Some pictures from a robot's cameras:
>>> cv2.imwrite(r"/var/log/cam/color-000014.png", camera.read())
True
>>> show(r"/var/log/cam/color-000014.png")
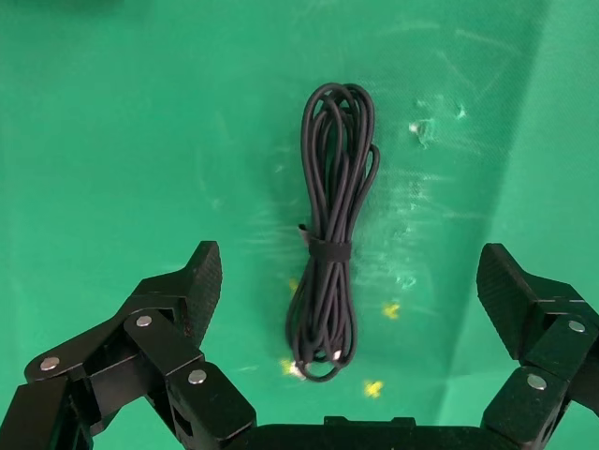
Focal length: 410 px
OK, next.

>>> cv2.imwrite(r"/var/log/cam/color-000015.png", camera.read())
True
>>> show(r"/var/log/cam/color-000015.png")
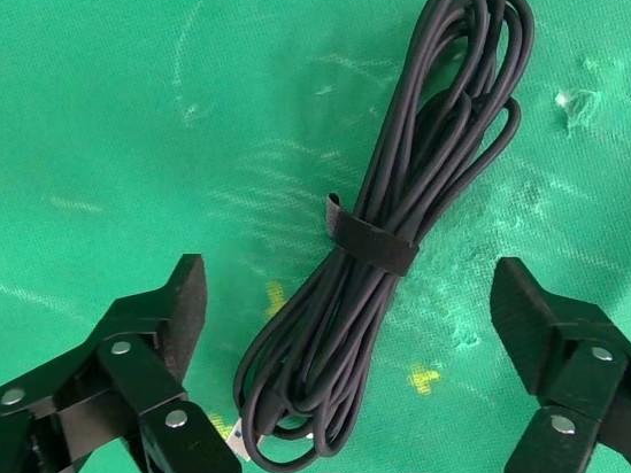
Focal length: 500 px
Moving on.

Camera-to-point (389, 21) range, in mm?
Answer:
205 millimeters
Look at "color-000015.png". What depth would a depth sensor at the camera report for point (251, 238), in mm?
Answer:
222 millimeters
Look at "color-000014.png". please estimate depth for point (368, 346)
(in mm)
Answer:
308 millimeters
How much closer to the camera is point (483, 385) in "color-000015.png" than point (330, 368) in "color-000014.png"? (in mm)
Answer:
82 millimeters
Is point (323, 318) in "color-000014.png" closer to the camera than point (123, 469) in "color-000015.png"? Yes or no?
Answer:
no
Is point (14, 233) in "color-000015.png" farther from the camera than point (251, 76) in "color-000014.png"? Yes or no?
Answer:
no
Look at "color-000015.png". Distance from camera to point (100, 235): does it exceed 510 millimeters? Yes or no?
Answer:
no
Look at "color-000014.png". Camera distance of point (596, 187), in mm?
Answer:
250 millimeters
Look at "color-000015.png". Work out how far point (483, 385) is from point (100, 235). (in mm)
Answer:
187 millimeters
